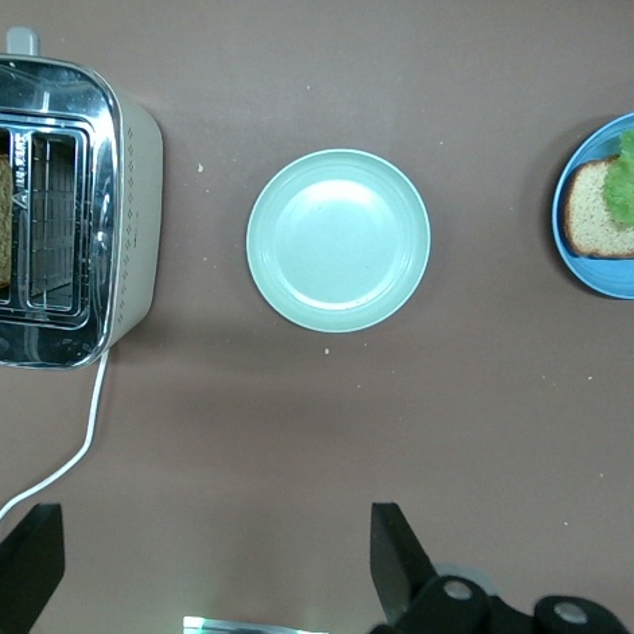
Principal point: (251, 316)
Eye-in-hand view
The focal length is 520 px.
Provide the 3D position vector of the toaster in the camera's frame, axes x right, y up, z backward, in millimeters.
-132, 132, -402
